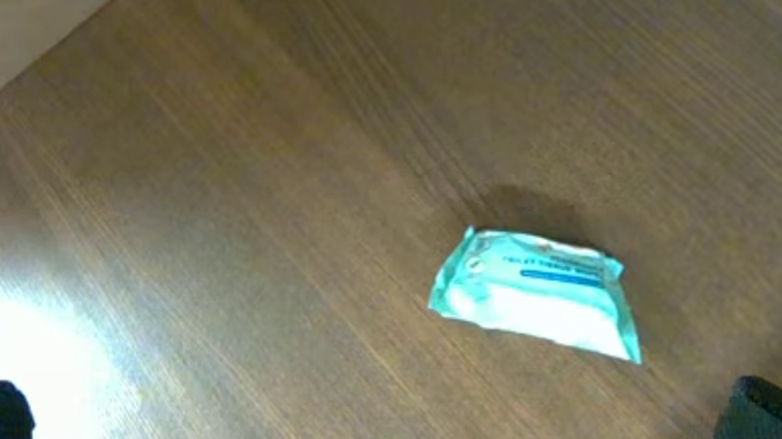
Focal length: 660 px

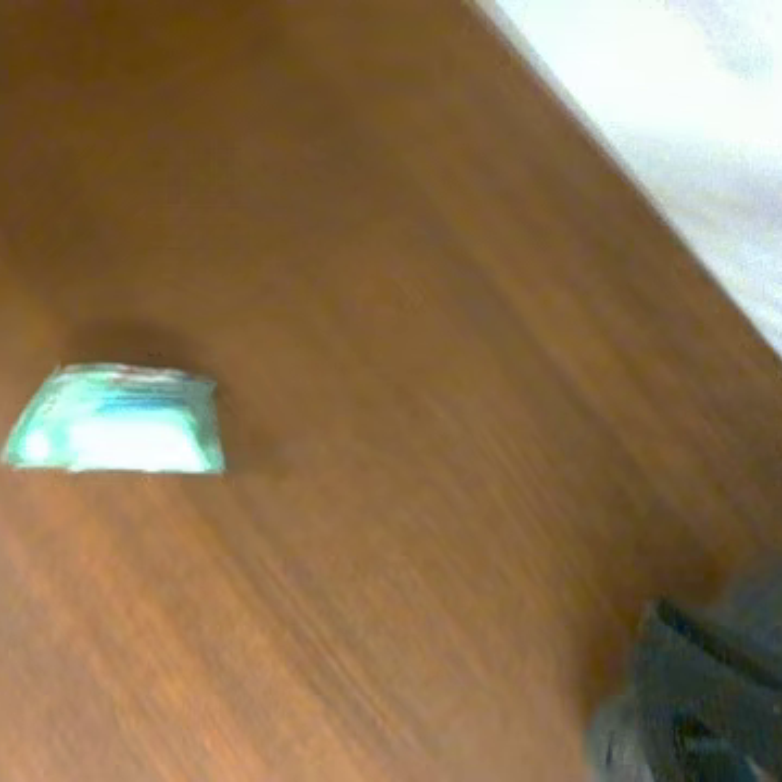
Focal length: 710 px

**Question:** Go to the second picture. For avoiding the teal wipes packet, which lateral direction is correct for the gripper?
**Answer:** Right

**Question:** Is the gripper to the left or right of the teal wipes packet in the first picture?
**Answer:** Left

